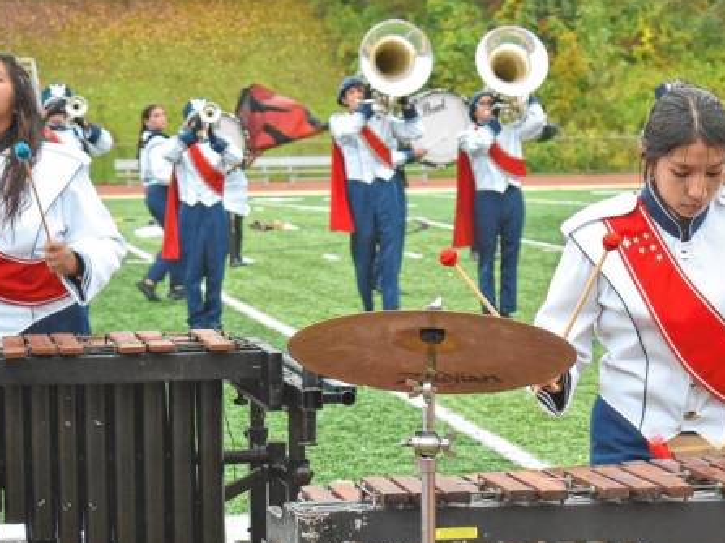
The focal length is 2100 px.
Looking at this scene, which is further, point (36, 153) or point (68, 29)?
point (68, 29)

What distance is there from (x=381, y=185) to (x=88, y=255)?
814 centimetres

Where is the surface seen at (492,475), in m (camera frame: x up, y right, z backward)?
(-0.41, 0.26, -4.17)

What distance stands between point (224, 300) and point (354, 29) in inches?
1362

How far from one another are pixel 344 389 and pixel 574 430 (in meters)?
4.01

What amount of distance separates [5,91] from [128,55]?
43.7 meters

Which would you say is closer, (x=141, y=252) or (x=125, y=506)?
(x=125, y=506)

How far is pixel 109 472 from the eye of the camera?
17.9 feet

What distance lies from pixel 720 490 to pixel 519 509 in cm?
40

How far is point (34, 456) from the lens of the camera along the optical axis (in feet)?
17.6

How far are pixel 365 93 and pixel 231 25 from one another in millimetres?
37384

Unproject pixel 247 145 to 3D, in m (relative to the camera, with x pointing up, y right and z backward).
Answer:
(1.21, -1.10, -20.21)

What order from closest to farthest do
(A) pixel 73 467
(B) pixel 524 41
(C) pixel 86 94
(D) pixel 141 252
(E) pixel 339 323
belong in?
1. (E) pixel 339 323
2. (A) pixel 73 467
3. (B) pixel 524 41
4. (D) pixel 141 252
5. (C) pixel 86 94

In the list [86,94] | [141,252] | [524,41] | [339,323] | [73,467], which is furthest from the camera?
[86,94]

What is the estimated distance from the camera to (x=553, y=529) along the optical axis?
159 inches

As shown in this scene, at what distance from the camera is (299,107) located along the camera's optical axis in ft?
87.6

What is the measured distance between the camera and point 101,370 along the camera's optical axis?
17.5ft

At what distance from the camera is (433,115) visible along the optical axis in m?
23.3

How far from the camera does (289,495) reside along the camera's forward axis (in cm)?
587

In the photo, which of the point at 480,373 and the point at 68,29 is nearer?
the point at 480,373

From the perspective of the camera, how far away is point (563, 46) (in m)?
46.5

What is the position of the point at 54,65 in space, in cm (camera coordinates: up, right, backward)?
(467, -699, -4781)

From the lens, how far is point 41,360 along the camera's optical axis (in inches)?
209
